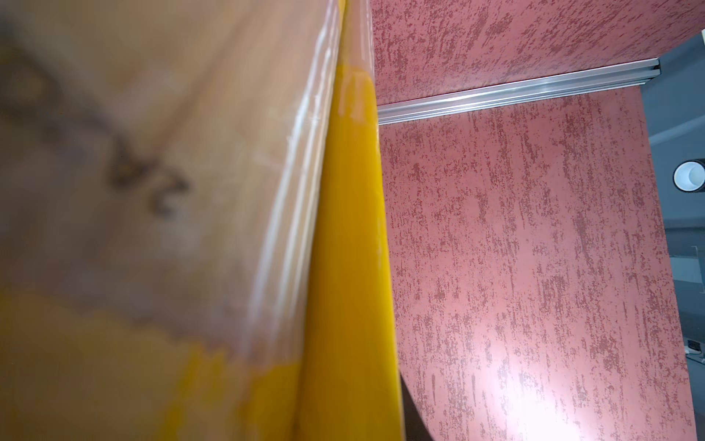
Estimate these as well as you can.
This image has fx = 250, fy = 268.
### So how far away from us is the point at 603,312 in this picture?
Roughly 52.6 cm from the viewpoint.

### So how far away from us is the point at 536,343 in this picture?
Roughly 54.4 cm from the viewpoint.

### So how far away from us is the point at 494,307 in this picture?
Roughly 56.2 cm from the viewpoint.

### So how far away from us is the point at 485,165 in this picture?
Roughly 58.4 cm from the viewpoint.

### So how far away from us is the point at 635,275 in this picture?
Roughly 51.9 cm from the viewpoint.

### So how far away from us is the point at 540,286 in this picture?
Roughly 54.9 cm from the viewpoint.

